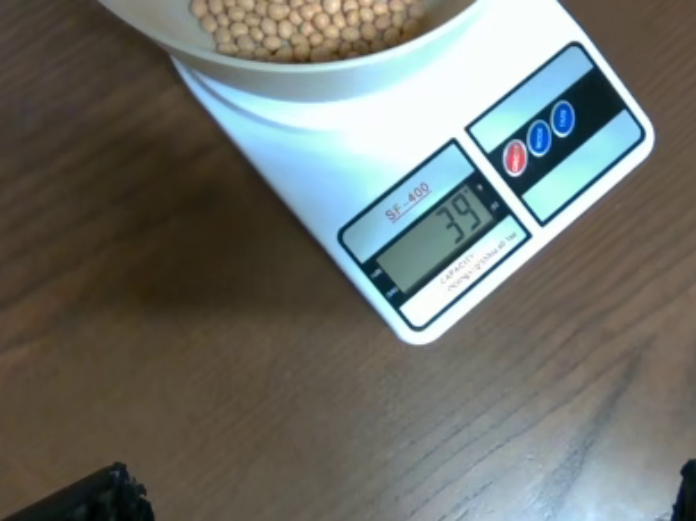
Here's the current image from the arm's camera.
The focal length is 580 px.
How big is the sideways gap from the hand to the display at <448, 229>, and which way?
1.5cm to the right
How big is the sideways gap from the hand to the scale at <436, 175>, and which way?
0.9cm to the right
Find how much the scale at <436, 175> is above or below the end effector axis, per the wrist camera.
1.1cm up
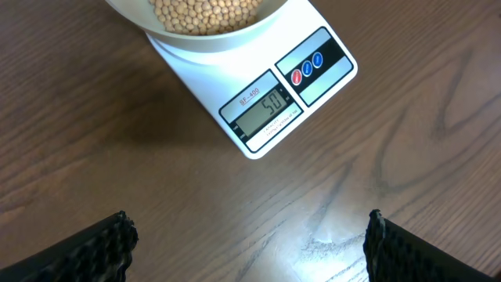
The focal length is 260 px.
How big is the sideways gap from the hand to the display at <267, 108>, and which way?
1.5cm to the right
How big is the sideways gap from the hand to the scale at <261, 84>, and which way?
0.9cm to the right
Find how much the scale at <261, 84> is above or below the end effector axis, per the wrist camera.
1.1cm up
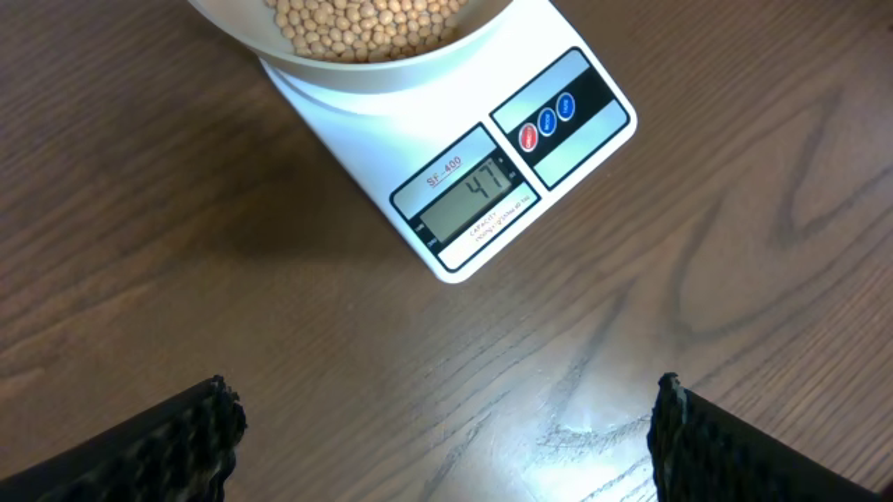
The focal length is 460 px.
How big is the sideways gap from the hand to the display at <476, 193>, and which way?
1.5cm to the right
How big is the sideways gap from the hand to the scale at <466, 148>, and which way?
0.9cm to the right
Find how much the scale at <466, 148> is above or below the end effector axis, per the wrist camera.
1.2cm up
